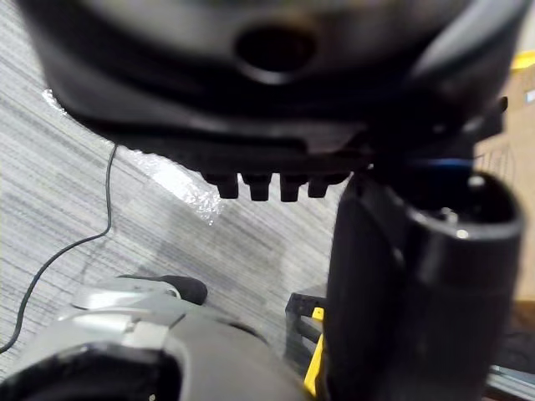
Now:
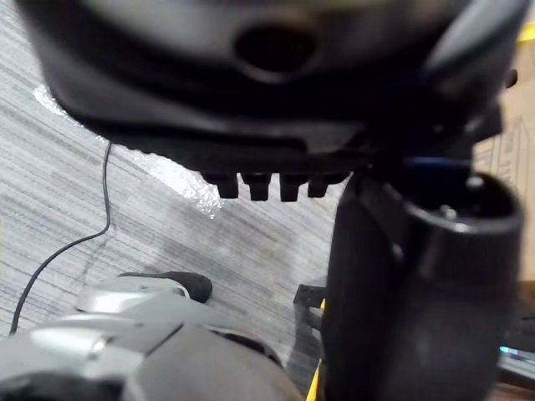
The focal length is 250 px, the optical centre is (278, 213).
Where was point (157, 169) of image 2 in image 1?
[159, 174]
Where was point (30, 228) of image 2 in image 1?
[32, 227]
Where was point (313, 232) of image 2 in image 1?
[308, 242]
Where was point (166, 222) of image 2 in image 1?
[166, 227]
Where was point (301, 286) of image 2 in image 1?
[293, 294]
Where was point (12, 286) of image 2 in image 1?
[12, 284]
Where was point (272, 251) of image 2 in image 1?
[267, 258]
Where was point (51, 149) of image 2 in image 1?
[57, 151]
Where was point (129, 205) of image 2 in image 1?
[130, 208]
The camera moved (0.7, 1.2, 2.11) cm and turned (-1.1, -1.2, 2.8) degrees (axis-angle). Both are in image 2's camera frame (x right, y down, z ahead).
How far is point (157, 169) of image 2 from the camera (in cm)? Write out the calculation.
Match in image 1: (159, 174)
Lens distortion: small
Corrected for the turn = (159, 174) rotated by (1.1, 1.2, -2.8) degrees = (163, 175)
Disparity in x = 163 - 157 = 6 px, too small to triangulate
Depth by eye: about 59.6 cm
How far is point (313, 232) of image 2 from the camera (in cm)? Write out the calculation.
Match in image 1: (308, 242)
Lens distortion: small
Corrected for the turn = (308, 242) rotated by (1.1, 1.2, -2.8) degrees = (315, 236)
Disparity in y = 236 - 232 = 4 px, too small to triangulate
Depth by eye: about 76.9 cm
